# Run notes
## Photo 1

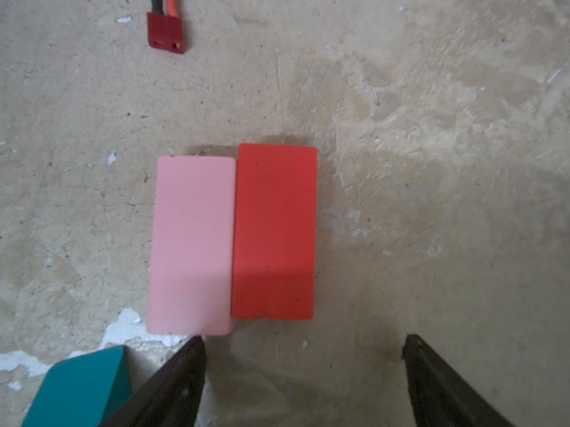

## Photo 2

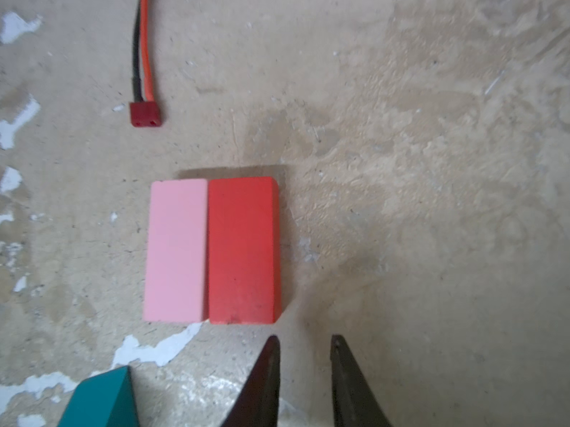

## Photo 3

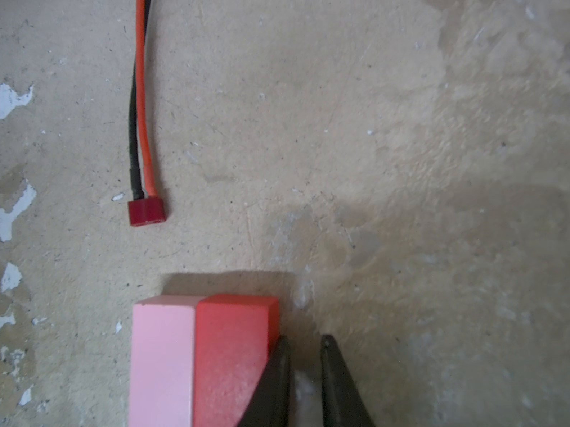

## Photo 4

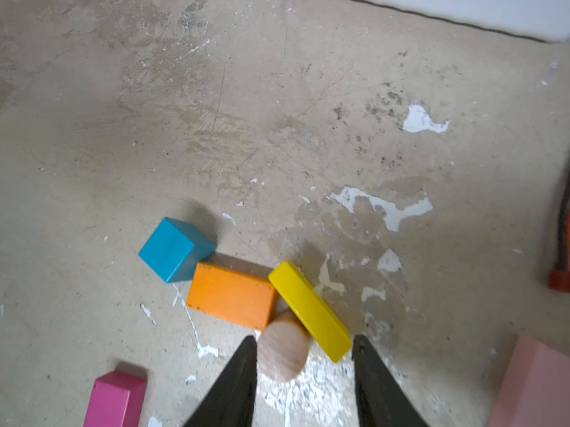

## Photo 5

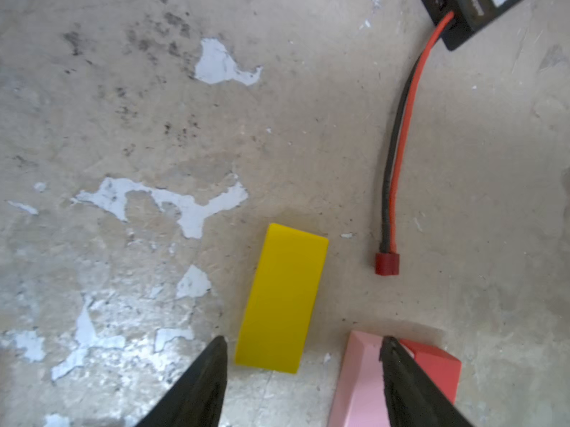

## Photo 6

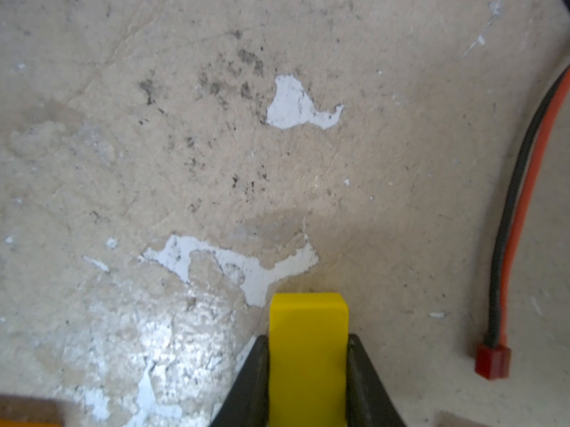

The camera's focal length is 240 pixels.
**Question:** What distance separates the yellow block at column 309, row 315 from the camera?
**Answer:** 3.3 in

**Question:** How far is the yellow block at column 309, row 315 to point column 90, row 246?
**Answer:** 3.5 in

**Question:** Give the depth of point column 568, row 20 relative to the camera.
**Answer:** 3.8 in

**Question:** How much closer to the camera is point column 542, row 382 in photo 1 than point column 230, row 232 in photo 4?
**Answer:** 3.7 in

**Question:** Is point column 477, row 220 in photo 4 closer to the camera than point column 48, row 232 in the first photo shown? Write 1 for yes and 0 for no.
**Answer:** 0

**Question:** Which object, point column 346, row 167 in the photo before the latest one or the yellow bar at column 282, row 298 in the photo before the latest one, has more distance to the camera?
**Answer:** Point column 346, row 167 in the photo before the latest one

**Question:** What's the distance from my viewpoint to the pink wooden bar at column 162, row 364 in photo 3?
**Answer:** 3.9 in

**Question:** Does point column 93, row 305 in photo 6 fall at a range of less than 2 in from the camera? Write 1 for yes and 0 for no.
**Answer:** 0

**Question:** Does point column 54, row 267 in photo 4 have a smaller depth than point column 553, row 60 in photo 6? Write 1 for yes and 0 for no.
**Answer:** 0

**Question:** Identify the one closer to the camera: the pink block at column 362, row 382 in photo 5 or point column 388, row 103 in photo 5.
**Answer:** The pink block at column 362, row 382 in photo 5

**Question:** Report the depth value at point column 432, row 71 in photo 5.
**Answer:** 5.5 in

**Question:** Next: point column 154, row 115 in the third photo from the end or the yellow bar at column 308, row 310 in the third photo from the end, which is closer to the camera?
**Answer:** The yellow bar at column 308, row 310 in the third photo from the end

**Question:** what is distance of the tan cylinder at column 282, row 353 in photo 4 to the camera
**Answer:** 5.4 in

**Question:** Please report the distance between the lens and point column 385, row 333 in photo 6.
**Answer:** 3.9 in

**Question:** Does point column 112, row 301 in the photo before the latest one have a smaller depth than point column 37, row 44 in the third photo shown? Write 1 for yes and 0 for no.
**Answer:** 1

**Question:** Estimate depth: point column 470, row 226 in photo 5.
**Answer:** 5.6 in

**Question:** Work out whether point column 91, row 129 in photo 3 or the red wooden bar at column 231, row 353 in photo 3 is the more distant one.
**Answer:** Point column 91, row 129 in photo 3

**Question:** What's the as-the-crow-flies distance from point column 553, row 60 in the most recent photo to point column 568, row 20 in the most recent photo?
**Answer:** 0.7 in

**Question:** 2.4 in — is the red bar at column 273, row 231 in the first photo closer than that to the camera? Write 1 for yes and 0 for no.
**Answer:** 0

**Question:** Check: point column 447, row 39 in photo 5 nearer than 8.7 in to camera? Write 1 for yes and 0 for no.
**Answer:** 1

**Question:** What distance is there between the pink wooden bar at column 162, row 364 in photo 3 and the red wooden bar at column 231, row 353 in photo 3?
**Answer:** 1.2 in

